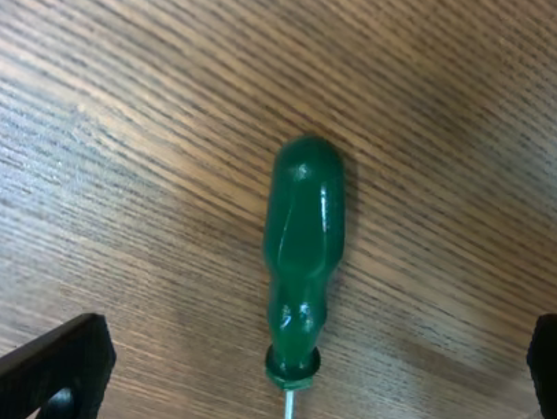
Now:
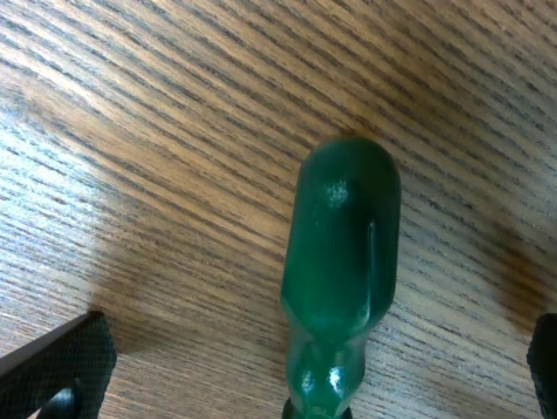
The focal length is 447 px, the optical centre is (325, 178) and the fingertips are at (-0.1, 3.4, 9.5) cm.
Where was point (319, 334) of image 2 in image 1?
[289, 277]
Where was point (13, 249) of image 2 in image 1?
[60, 224]
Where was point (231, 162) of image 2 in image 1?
[226, 156]
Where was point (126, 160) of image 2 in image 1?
[150, 154]
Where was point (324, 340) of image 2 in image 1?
[294, 281]
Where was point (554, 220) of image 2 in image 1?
[465, 199]
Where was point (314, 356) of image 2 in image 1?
[288, 296]
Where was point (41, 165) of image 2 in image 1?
[87, 159]
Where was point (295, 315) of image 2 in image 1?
[272, 262]
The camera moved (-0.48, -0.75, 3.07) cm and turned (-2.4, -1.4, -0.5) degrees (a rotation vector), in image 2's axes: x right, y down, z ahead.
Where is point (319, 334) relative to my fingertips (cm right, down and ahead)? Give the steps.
In image 1: (289, 277)
Lens distortion: small
Without the rotation = (289, 277) rotated by (2.4, 1.4, 0.5) degrees = (299, 257)
Parallax in y = 257 - 334 = -77 px
Pixels from centre = 257 - 178 = 79 px
Depth = (focal length · move down - pixels from centre · move ahead) / parallax = (447 · (-0.75) - 79 · 3.07) / (-77) = (-335.25 - 242.53) / (-77) = -577.78 / (-77) = 7.5 cm
Right of the camera = (x - centre x) · depth / focal length = (319 - 325) · 7.5 / 447 = -0.1 cm
Down from the camera = (y - centre y) · depth / focal length = (334 - 178) · 7.5 / 447 = 2.6 cm
Offset = (right, down, depth) - fingertips = (-0.1, 2.6, 7.5) - (-0.1, 3.4, 9.5) = (0.0, -0.8, -2.0) cm
Between the fingers? maybe
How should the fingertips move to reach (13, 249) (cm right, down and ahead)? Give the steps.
In image 1: (60, 224)
Lens distortion: small
Without the rotation = (60, 224) rotated by (2.4, 1.4, 0.5) degrees = (75, 202)
Parallax in x = 75 - 13 = 62 px
Pixels from centre = 75 - 325 = -250 px
Depth = (focal length · move right - pixels from centre · move ahead) / parallax = (447 · (-0.48) - (-250) · 3.07) / 62 = (-214.56 - (-767.5)) / 62 = 552.94 / 62 = 8.9 cm
Right of the camera = (x - centre x) · depth / focal length = (13 - 325) · 8.9 / 447 = -6.2 cm
Down from the camera = (y - centre y) · depth / focal length = (249 - 178) · 8.9 / 447 = 1.4 cm
Offset = (right, down, depth) - fingertips = (-6.2, 1.4, 8.9) - (-0.1, 3.4, 9.5) = (-6.1, -2.0, -0.6) cm
Between the fingers? no
